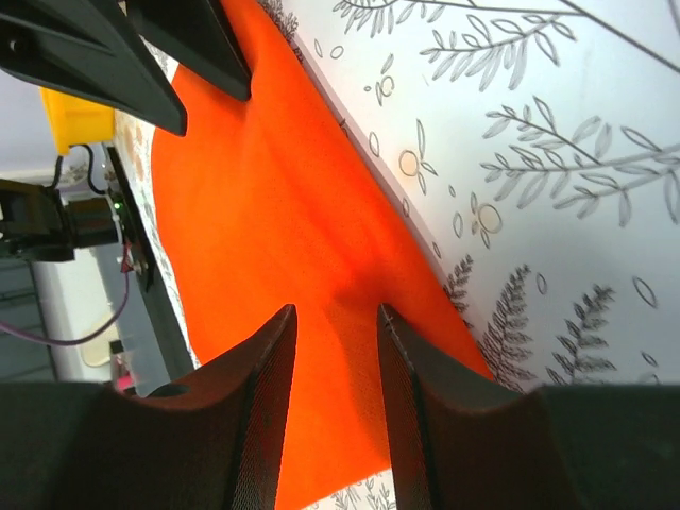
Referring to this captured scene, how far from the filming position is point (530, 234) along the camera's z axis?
106 mm

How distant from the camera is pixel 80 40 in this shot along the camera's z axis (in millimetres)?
154

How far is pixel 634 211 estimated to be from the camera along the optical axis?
0.086m

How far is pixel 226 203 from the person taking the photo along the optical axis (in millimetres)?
225

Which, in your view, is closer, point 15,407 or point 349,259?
point 15,407

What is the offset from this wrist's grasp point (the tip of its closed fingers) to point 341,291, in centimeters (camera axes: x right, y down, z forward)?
(0.2, -0.7, 1.2)

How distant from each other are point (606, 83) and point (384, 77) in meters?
0.069

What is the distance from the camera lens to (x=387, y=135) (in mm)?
140

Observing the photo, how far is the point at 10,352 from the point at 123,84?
2.531 meters

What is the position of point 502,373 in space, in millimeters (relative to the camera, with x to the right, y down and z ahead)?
(47, 33, 122)

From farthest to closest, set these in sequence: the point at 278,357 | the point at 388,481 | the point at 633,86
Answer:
the point at 388,481
the point at 278,357
the point at 633,86

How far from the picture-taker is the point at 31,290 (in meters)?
2.241

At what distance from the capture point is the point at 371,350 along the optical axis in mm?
153

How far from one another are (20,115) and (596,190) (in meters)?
0.862

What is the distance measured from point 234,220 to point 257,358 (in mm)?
139

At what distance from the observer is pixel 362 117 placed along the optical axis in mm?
148

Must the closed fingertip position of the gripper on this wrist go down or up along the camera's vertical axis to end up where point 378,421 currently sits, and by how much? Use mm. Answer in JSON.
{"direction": "down", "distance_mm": 41}

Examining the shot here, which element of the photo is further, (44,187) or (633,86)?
(44,187)

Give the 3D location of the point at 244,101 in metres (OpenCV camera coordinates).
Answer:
(-0.045, -0.075, 0.197)

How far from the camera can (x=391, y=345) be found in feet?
0.361

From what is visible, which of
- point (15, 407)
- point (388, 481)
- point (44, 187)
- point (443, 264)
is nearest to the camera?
point (15, 407)

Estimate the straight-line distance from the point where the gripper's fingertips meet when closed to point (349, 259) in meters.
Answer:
0.020

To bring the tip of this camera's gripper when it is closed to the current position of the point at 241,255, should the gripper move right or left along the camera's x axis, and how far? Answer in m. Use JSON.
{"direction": "left", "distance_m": 0.050}

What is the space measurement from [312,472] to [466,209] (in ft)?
0.474

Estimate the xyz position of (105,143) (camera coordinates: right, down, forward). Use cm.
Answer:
(-31.4, -15.5, 55.4)

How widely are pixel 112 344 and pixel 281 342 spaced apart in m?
0.927

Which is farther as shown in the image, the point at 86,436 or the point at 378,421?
the point at 378,421
